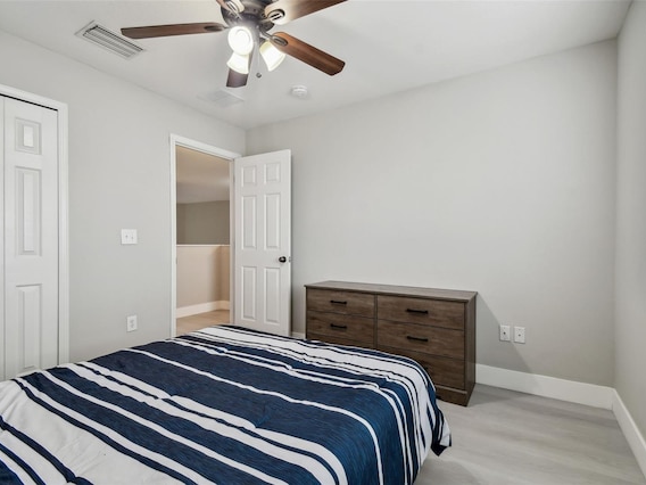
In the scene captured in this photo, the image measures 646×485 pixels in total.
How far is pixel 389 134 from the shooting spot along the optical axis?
330cm

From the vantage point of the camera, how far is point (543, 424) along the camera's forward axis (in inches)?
86.6

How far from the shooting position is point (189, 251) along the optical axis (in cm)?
593

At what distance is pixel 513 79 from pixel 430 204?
115 centimetres

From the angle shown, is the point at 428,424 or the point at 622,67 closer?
the point at 428,424

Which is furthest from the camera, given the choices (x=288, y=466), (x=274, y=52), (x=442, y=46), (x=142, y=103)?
(x=142, y=103)

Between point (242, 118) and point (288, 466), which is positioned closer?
point (288, 466)

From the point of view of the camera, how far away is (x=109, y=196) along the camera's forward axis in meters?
2.90

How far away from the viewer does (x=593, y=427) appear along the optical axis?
84.8 inches

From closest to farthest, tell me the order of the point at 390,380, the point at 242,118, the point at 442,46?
the point at 390,380, the point at 442,46, the point at 242,118

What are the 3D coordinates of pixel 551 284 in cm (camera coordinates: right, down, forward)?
(171, 31, 259)

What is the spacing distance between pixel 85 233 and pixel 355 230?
2.33 meters

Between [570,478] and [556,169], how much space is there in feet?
6.51

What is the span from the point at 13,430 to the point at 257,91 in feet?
9.66

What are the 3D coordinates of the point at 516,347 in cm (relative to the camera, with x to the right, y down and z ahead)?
(152, 82, 271)

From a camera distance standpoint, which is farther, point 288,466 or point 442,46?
point 442,46

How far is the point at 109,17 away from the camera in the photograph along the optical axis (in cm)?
218

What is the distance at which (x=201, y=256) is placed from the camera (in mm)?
6132

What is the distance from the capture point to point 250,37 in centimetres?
182

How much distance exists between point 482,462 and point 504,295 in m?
1.33

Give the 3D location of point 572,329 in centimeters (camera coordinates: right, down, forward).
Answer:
(182, 63, 252)

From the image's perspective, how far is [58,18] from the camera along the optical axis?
7.23 ft

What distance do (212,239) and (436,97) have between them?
321 inches
